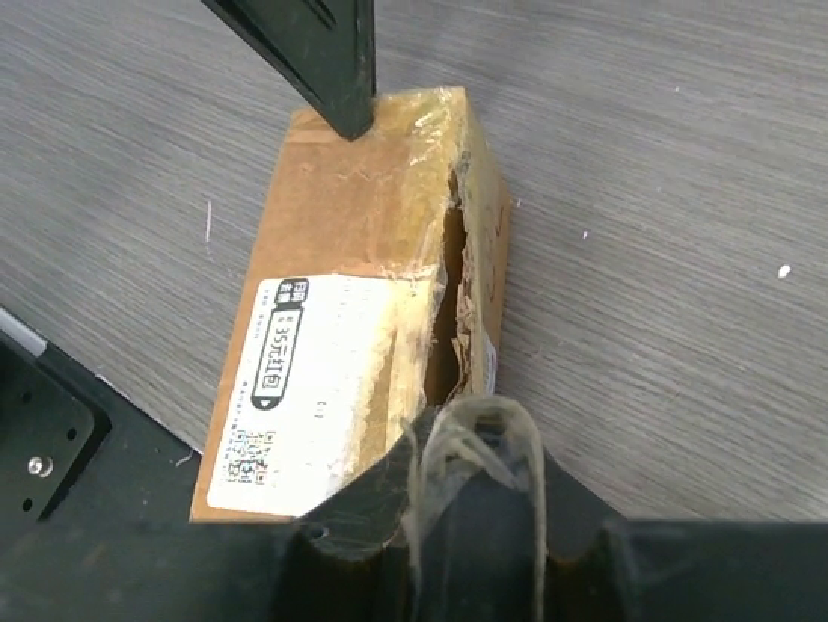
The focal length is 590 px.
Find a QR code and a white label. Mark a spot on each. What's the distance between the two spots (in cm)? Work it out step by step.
QR code: pixel (249, 449), depth ≈ 18.1 cm
White label: pixel (282, 461), depth ≈ 17.8 cm
Offset across the image ≈ 1.2 cm
Depth offset = 18.1 - 17.8 = 0.3 cm
Straight-line distance = sqrt(offset across the image^2 + depth offset^2) = sqrt(1.2^2 + 0.3^2) = 1.2 cm
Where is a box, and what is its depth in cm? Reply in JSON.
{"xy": [370, 313], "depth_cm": 18.7}
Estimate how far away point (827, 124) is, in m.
0.240
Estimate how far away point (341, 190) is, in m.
0.203
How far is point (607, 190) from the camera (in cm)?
25.8
